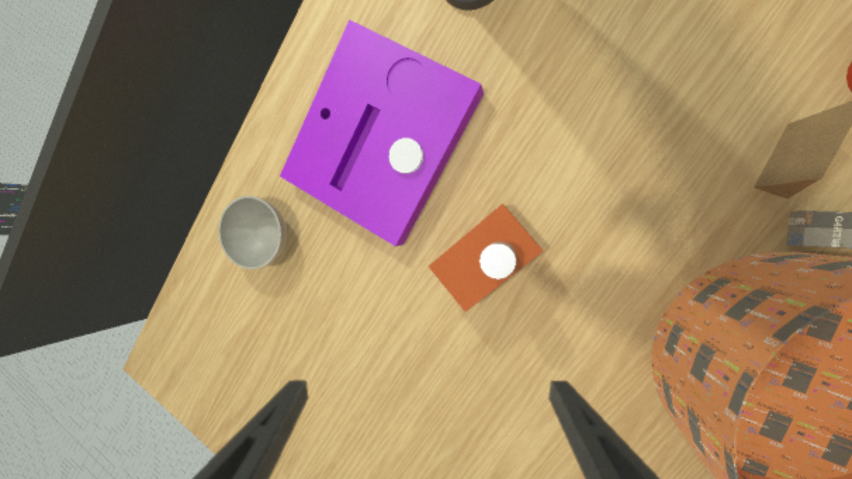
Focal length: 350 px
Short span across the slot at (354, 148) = 19 millimetres
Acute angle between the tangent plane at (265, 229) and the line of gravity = 89 degrees
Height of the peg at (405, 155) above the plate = 8 millimetres
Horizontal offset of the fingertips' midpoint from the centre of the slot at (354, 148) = 229 millimetres
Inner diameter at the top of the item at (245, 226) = 94 millimetres
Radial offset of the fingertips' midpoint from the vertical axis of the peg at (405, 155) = 167 millimetres
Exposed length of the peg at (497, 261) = 44 millimetres
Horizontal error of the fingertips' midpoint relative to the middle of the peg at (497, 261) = 8 millimetres
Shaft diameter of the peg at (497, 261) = 33 millimetres
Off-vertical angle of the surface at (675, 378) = 1 degree
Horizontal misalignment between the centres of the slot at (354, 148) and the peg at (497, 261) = 227 millimetres
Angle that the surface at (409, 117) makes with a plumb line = 90 degrees
